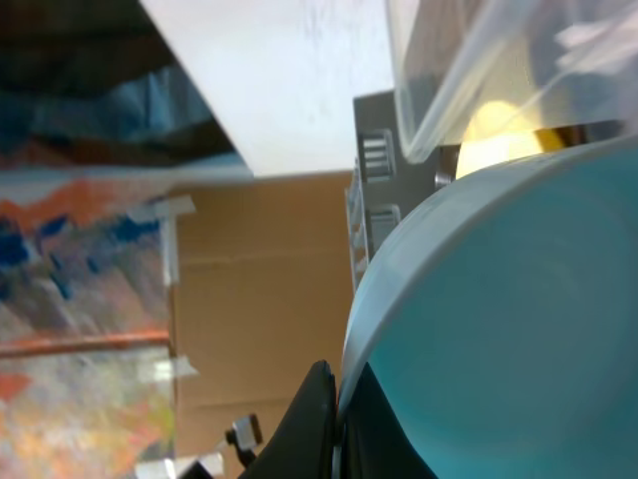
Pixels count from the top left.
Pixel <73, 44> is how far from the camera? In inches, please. That's 49.2 inches.
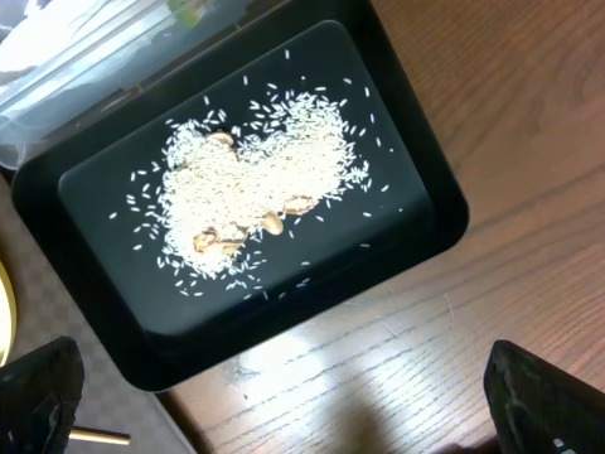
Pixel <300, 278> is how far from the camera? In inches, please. That's 12.6 inches.
